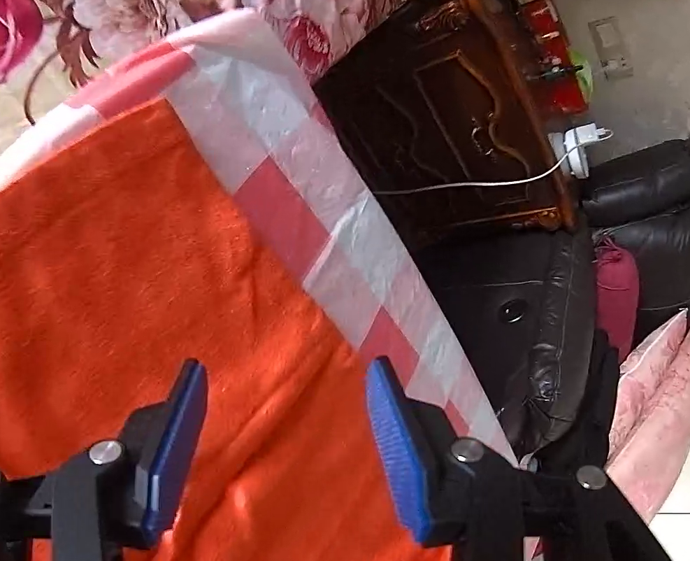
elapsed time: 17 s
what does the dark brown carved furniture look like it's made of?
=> dark polished wood
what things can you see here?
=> there's an orange cloth on a checkered table cover, a carved piece of furniture, black padded seating, a white cable, a wall socket and some pink fabric.
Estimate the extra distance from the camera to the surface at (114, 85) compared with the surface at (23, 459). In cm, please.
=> 3.8 centimeters
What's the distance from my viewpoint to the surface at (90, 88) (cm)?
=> 15.1 centimeters
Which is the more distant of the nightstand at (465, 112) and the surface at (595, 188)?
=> The surface at (595, 188)
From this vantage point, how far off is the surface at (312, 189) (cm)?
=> 23.2 centimeters
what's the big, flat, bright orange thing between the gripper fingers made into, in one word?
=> cloth
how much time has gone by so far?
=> 17 seconds
